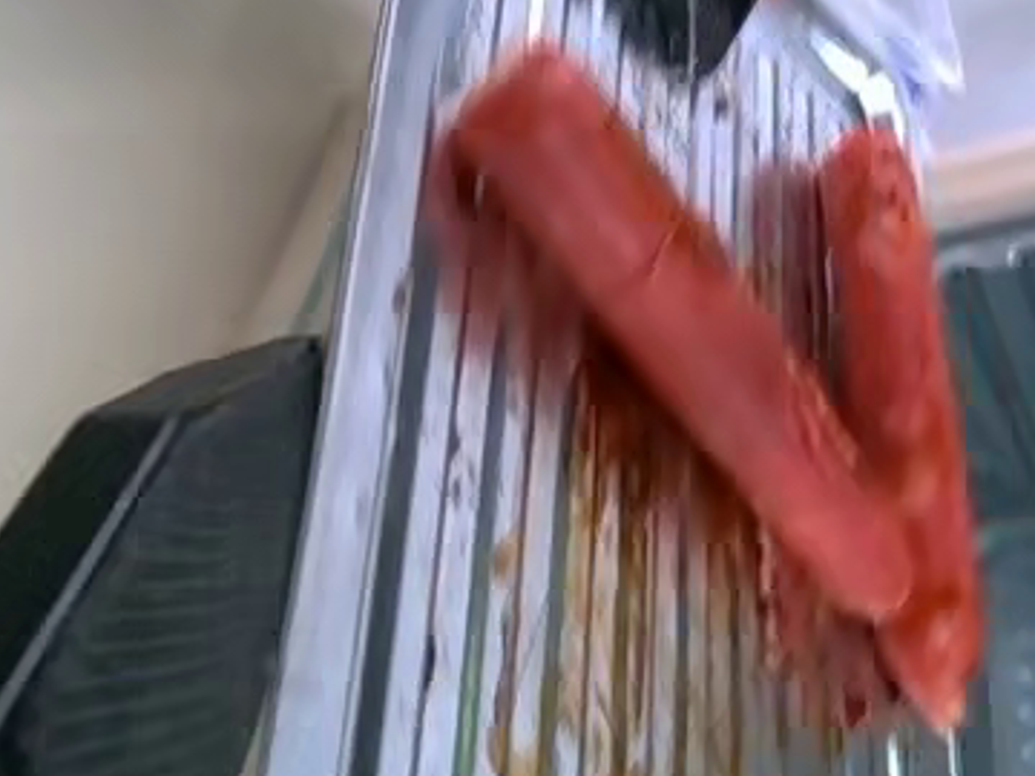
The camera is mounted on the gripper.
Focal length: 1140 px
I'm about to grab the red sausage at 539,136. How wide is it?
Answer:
1.6 cm
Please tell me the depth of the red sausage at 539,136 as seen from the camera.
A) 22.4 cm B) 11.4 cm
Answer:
B
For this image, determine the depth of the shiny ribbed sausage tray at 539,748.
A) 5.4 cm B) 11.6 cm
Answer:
B
